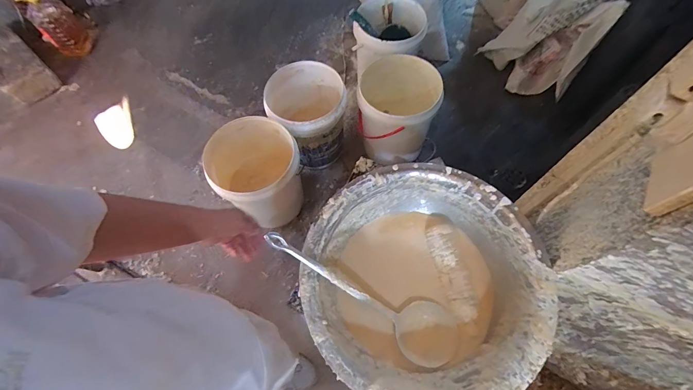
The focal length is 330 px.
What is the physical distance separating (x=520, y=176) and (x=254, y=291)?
1204mm

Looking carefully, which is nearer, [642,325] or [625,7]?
[642,325]

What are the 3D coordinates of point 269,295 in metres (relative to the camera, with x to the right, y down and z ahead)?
(-0.305, 0.397, 1.291)

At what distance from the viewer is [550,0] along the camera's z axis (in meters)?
1.703

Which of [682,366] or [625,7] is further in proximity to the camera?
[625,7]

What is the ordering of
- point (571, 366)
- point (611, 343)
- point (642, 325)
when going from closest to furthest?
point (642, 325), point (611, 343), point (571, 366)

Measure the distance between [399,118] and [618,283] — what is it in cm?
82.8

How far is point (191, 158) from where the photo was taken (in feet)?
4.798

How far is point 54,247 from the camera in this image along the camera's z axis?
10.67 inches

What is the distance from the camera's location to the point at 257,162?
1.259 m

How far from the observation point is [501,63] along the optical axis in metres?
1.836

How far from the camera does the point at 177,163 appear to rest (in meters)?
1.476

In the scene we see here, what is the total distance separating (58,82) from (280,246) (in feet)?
5.781

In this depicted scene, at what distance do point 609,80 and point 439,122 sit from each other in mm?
773

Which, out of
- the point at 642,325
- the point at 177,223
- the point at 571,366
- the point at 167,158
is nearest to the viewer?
the point at 177,223

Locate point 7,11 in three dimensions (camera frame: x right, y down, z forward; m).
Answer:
(-1.709, -0.928, 1.643)

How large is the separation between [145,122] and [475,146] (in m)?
1.607

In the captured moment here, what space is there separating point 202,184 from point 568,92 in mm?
1873

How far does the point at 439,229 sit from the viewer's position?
0.725 meters

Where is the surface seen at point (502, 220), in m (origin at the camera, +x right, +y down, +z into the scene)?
(0.309, 0.051, 0.648)

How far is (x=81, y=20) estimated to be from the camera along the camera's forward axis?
1.594 m

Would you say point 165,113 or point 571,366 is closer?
point 571,366

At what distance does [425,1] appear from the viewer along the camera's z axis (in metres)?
1.755
